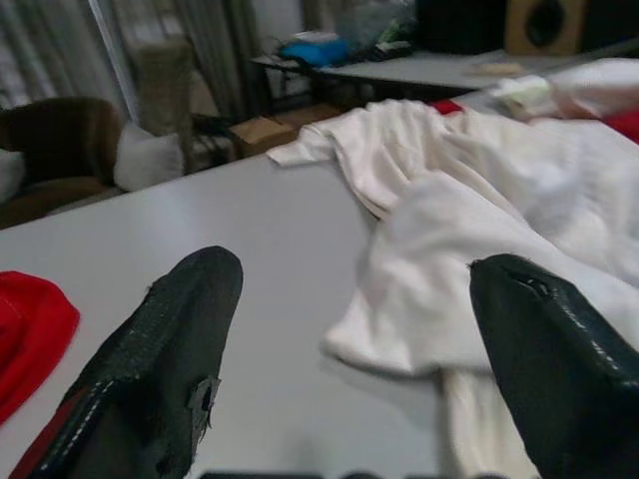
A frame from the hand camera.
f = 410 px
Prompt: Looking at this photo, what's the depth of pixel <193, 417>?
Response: 7.2 cm

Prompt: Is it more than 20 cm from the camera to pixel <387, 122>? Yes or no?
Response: yes

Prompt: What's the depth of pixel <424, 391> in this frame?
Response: 23.9 cm

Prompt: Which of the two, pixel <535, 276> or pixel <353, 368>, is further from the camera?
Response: pixel <353, 368>

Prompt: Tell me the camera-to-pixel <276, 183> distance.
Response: 54.9 cm

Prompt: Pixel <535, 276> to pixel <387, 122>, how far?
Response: 49.7 cm

